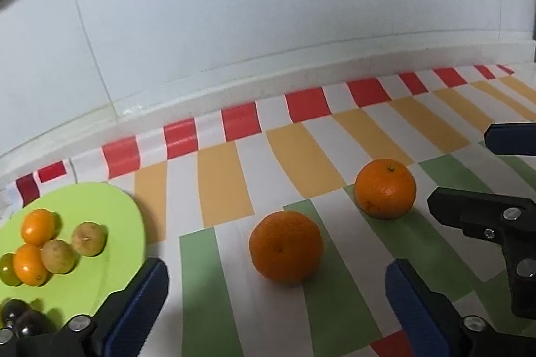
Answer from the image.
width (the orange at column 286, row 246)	4 centimeters
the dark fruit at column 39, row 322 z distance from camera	13 centimeters
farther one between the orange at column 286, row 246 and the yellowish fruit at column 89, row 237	The yellowish fruit
